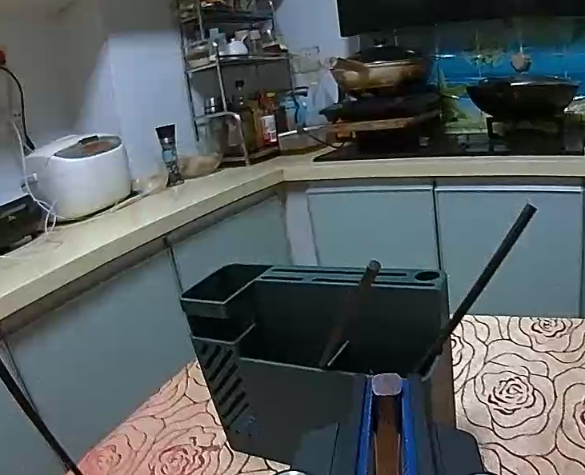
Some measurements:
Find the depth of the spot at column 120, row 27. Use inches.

about 53.5 inches

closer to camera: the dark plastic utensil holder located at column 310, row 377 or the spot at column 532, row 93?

the dark plastic utensil holder located at column 310, row 377

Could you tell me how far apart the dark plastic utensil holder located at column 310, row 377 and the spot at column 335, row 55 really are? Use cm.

about 164.5 centimetres

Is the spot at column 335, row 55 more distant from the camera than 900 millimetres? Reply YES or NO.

YES

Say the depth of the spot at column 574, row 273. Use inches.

about 40.8 inches

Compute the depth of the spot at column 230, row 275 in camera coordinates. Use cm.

about 46.2 centimetres

